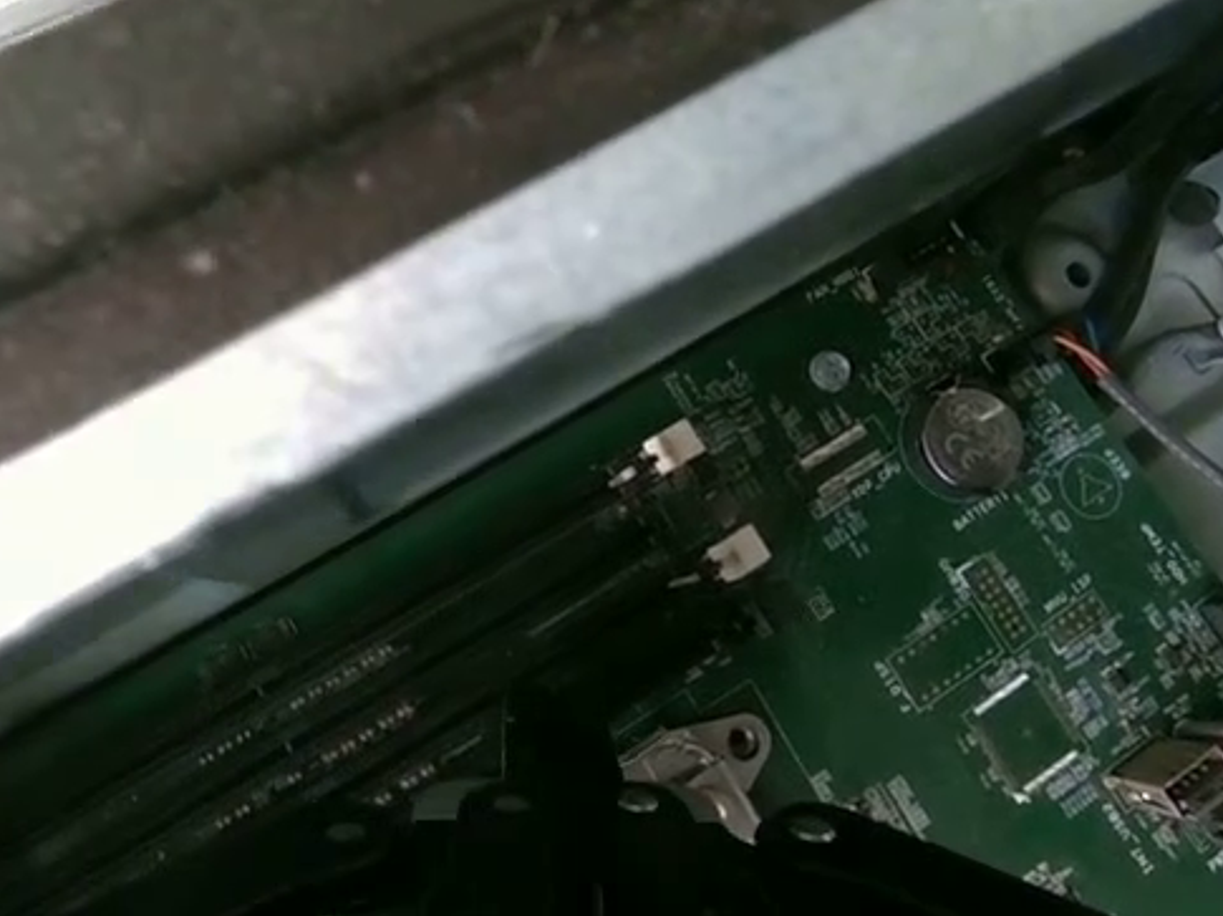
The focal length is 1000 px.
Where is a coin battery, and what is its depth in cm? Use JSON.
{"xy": [969, 440], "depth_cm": 18.5}
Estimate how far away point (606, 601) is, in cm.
17.4
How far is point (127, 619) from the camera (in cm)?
16.3
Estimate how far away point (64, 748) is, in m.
0.164
